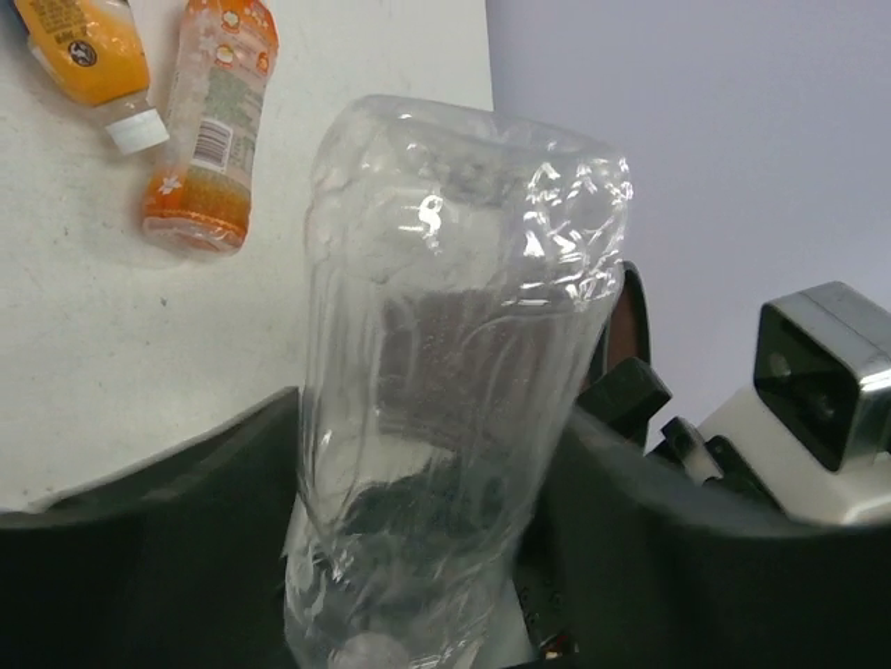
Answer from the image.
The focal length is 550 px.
Fill the blank with right or left so the sentence is correct for the camera view: 'The gripper is not to the ___ of the small orange bottle @ (196, 208).' Answer: left
Swinging the camera left or right would put the white cap @ (137, 133) closer to the centre of view. Which is it? Answer: left
